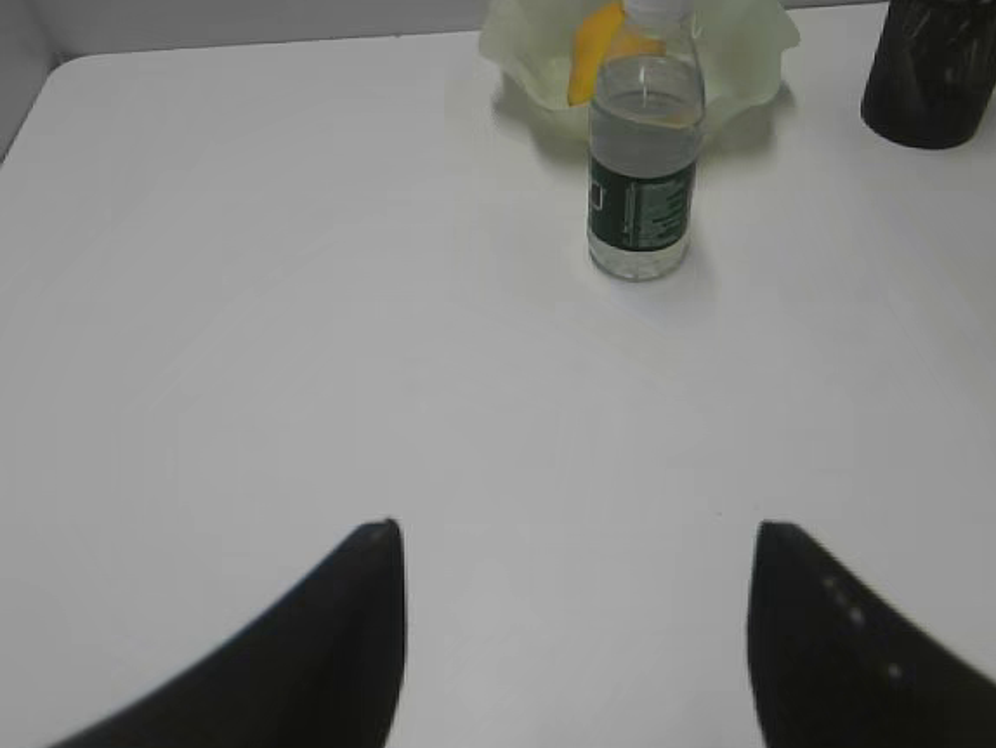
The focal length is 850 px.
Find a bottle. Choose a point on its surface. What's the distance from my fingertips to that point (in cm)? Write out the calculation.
Where the fingertips would meet: at (571, 579), depth ≈ 12.0 cm
Bottle: at (649, 91), depth ≈ 41.4 cm
Forward = object depth - fingertip depth = 41.4 - 12.0 = 29.4 cm
Right of the fingertips ≈ 4.3 cm
Down from the fingertips ≈ -15.9 cm
Straight-line distance = sqrt(forward^2 + right^2 + down^2) = sqrt(29.4^2 + 4.3^2 + (-15.9)^2) = 33.7 cm
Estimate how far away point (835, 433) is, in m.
0.42
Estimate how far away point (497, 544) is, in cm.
38.3
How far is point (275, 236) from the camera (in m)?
0.52
